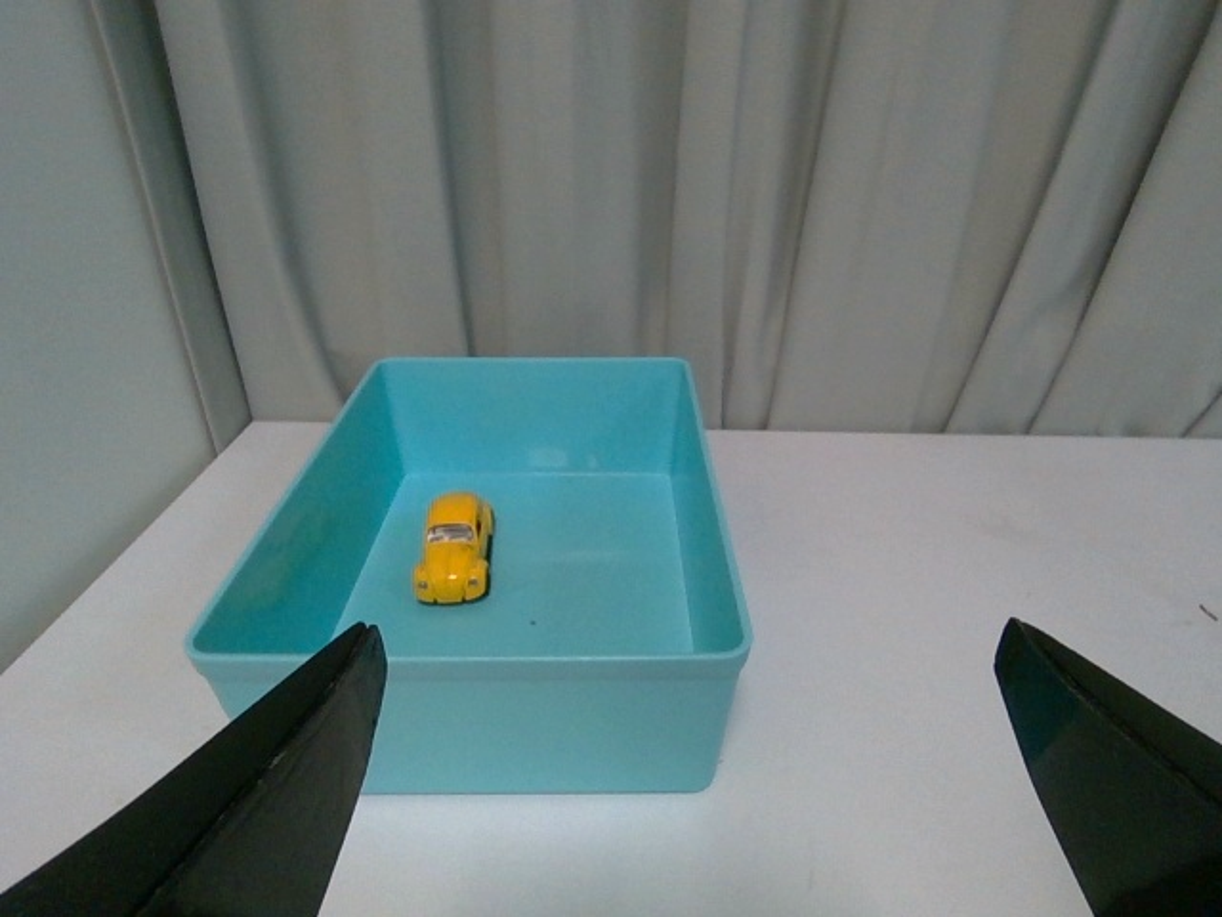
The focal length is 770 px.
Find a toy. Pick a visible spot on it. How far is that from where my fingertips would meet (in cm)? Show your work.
Where the fingertips would meet: at (677, 630), depth ≈ 10.2 cm
Toy: at (455, 547), depth ≈ 47.6 cm
Forward = object depth - fingertip depth = 47.6 - 10.2 = 37.4 cm
Right of the fingertips ≈ -10.5 cm
Down from the fingertips ≈ 2.7 cm
Distance = √(forward² + right² + down²) = √(37.4² + (-10.5)² + 2.7²) = 38.9 cm
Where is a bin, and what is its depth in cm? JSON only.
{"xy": [718, 574], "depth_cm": 36.3}
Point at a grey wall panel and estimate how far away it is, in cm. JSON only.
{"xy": [88, 287], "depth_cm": 50.2}
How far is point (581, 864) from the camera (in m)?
0.339
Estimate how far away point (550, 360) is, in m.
0.575
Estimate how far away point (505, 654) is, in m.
0.450
